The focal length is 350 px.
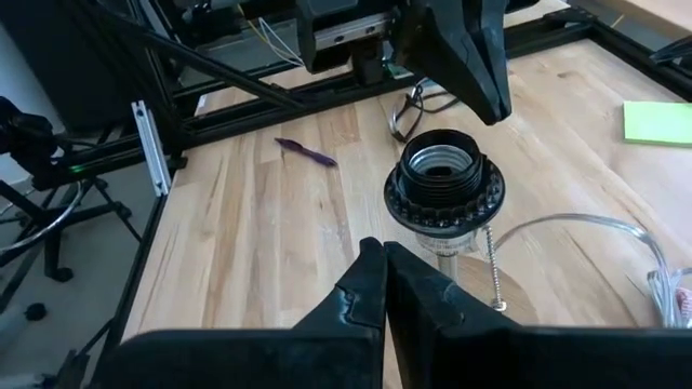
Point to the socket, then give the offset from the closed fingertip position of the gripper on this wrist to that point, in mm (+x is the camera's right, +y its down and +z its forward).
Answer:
(443,178), offset (30, -26, 47)

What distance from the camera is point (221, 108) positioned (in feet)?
2.153

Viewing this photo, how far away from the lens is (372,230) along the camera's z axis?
411 millimetres

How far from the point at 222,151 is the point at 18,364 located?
1416 millimetres

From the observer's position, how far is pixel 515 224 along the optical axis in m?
0.374

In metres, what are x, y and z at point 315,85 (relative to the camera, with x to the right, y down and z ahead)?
(-0.068, -0.198, 0.628)

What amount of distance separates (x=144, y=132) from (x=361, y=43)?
1.525 ft

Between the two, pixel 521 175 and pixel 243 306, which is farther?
pixel 521 175

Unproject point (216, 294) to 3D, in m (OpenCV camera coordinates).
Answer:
(-0.156, 0.112, 0.399)

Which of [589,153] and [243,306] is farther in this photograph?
[589,153]

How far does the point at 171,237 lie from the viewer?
47.9 cm

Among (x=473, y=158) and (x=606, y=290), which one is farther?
(x=606, y=290)

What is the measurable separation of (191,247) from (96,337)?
137 millimetres

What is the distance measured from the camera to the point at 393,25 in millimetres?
210

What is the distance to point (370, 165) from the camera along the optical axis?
48.7cm

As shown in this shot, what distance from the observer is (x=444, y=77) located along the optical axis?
21.5 cm

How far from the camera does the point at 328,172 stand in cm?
49.9

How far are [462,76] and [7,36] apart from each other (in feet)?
9.438
